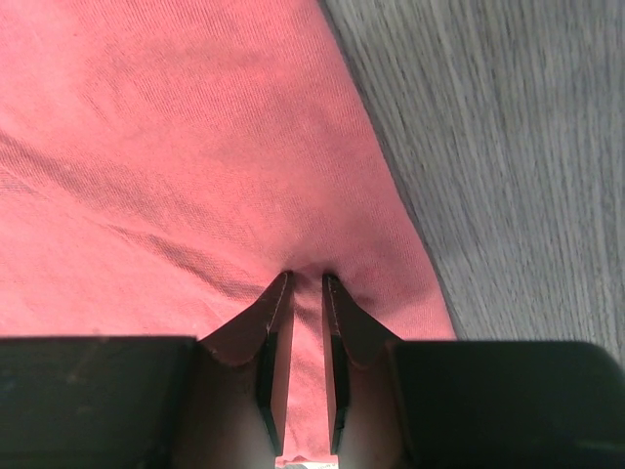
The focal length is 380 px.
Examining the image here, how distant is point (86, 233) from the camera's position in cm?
14.2

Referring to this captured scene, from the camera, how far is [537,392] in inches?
1.26

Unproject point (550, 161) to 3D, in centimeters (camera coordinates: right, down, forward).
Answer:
(7.3, -2.2, 11.7)

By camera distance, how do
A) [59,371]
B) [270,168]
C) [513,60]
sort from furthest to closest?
[270,168] → [513,60] → [59,371]

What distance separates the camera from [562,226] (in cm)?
13.0

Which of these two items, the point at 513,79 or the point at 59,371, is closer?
the point at 59,371

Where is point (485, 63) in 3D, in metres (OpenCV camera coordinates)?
(0.046, -0.046, 0.101)

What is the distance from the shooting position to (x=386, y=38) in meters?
0.099

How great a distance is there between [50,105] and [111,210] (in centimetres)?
3.7

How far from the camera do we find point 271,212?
0.131 metres

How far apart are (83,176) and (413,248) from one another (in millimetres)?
115

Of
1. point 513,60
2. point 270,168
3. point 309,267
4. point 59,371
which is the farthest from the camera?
point 309,267

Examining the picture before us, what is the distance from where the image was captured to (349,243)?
13.7 centimetres

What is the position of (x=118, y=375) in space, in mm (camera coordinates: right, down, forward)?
(-17, 12, 33)

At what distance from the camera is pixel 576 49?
0.323ft

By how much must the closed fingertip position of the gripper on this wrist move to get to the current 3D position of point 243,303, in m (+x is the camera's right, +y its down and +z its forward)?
(-0.026, 0.010, 0.007)

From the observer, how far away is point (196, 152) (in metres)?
0.119

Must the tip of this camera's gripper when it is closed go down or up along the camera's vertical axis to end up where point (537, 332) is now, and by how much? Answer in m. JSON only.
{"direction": "down", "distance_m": 0.024}

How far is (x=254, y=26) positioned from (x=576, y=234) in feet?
0.408

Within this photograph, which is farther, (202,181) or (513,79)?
(202,181)

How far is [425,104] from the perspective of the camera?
4.27 inches

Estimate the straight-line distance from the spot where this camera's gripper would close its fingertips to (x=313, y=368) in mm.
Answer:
55

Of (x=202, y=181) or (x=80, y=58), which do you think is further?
(x=202, y=181)

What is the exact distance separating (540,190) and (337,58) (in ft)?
0.254

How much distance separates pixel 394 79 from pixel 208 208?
72mm

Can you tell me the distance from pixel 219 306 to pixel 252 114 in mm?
83

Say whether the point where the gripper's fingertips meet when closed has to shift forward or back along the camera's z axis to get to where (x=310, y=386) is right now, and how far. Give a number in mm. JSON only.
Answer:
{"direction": "forward", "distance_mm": 37}
